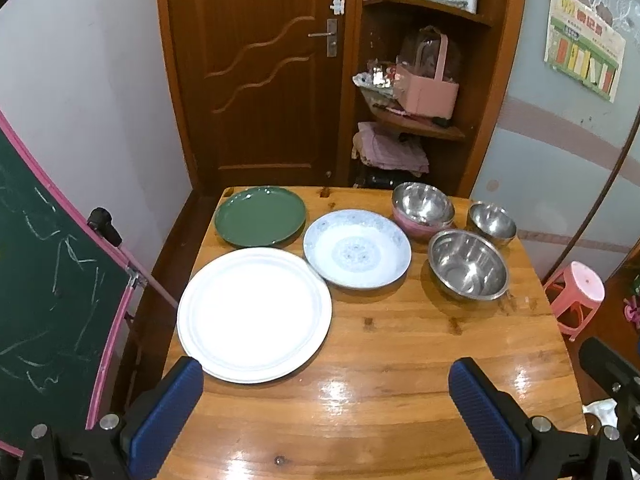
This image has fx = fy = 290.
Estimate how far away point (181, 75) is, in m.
1.08
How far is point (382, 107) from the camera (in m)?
0.90
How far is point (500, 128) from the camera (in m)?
0.71
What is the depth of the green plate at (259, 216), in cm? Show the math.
Actual size ≈ 18.0 cm
Edges: (214, 219), (307, 214)
Apparent size = √((307 − 214)² + (219 − 214)²) = 93 px
Depth = focal length × actual size / apparent size = 290 × 18.0 / 93 = 56.1 cm
